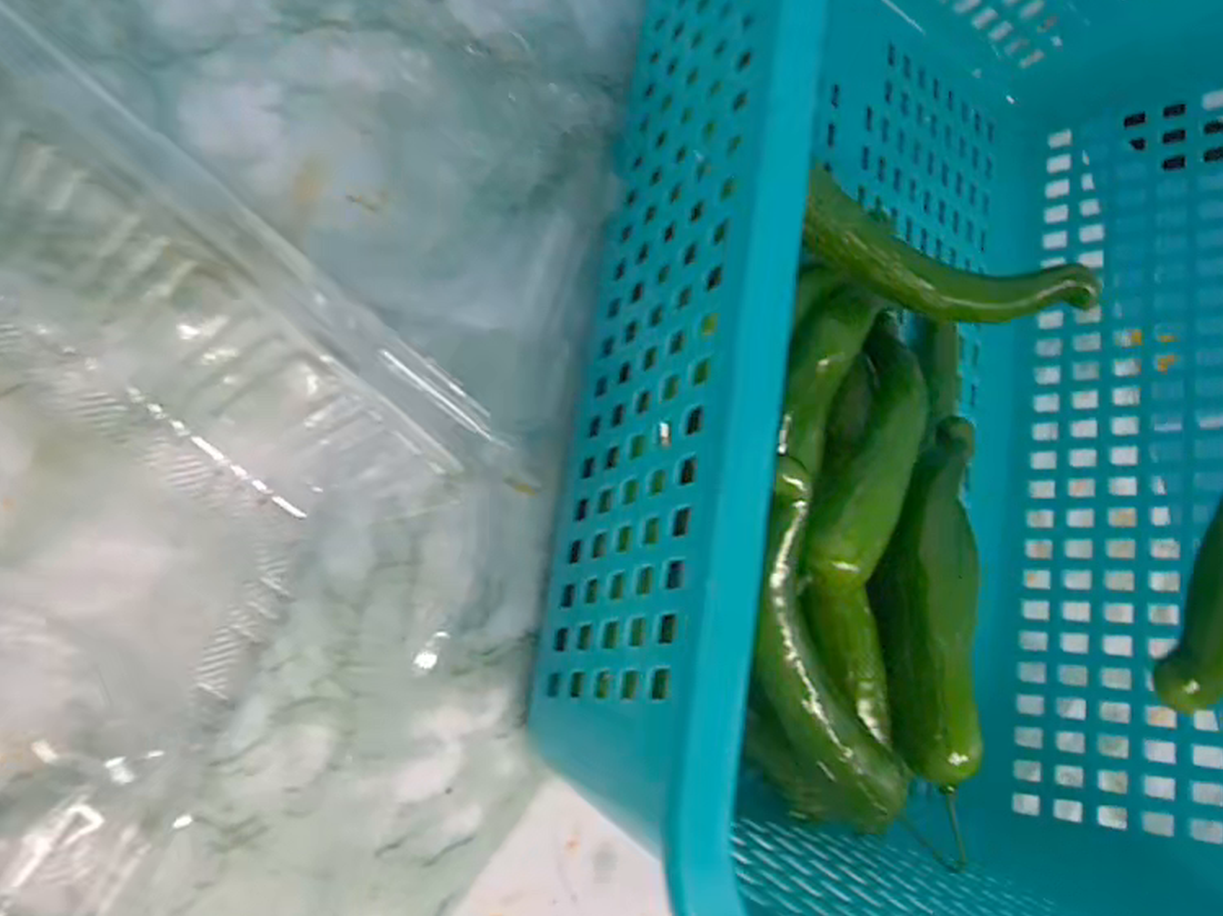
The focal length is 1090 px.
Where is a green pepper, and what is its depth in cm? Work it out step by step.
Position in the image: (925, 585)
Opposite edges: (923, 456), (929, 783)
Apparent size = sqrt((929 - 923)^2 + (783 - 456)^2) = 327 px
Actual size ≈ 8.7 cm
Distance = focal length * actual size / apparent size = 1090 * 8.7 / 327 = 29.0 cm
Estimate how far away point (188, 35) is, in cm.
25.3
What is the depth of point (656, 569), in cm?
23.0
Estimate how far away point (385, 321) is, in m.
0.274
